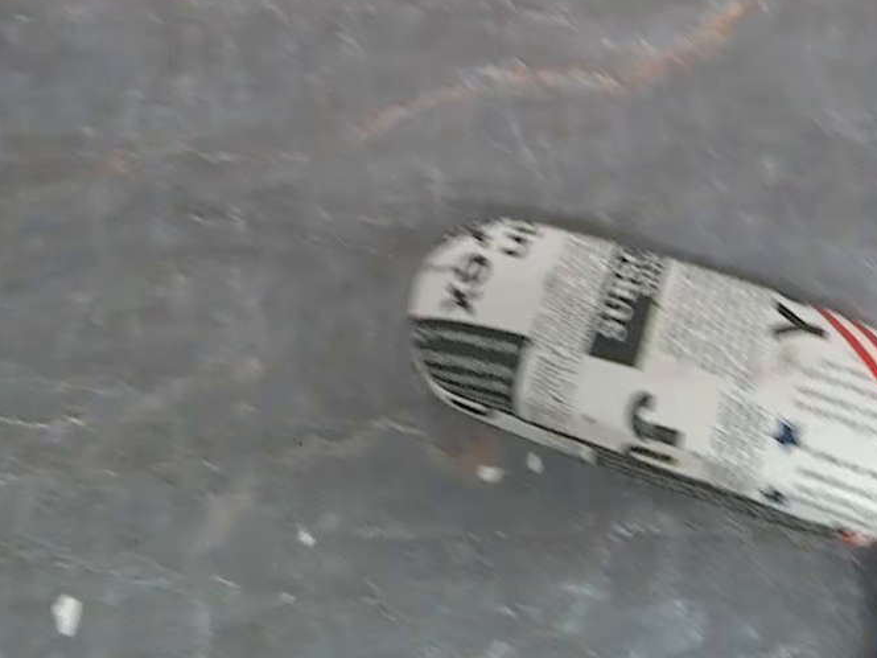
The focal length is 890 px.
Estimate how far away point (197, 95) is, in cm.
36.2
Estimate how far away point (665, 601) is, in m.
0.25
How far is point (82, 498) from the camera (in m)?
0.28
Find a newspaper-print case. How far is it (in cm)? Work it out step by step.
Position in the image: (645, 362)
Edges: (648, 476), (710, 269)
Size in pixels = sqrt((710 - 648)^2 + (476 - 269)^2) = 216 px
Actual size ≈ 6.1 cm
Distance = focal length * actual size / size in pixels = 890 * 6.1 / 216 = 25.1 cm
